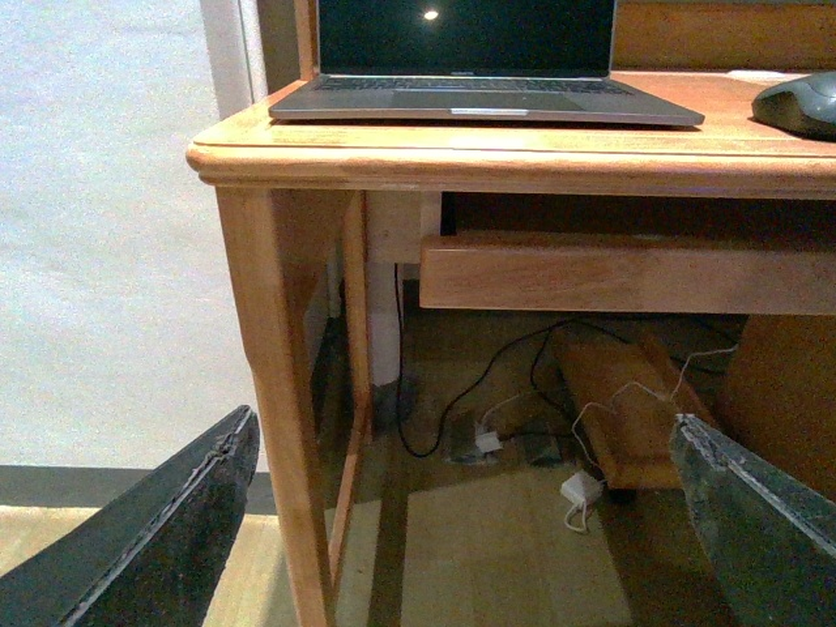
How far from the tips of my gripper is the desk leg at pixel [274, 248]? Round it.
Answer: 27 cm
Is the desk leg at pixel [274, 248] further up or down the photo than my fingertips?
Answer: up
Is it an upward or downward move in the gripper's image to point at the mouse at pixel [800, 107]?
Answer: up
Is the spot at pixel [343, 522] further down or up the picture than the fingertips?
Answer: down
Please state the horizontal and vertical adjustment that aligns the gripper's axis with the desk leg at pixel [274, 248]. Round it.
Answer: 10 cm to the left, then 6 cm down
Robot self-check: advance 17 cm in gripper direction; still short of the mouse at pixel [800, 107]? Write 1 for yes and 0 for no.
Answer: 1
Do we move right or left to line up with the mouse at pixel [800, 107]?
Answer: right
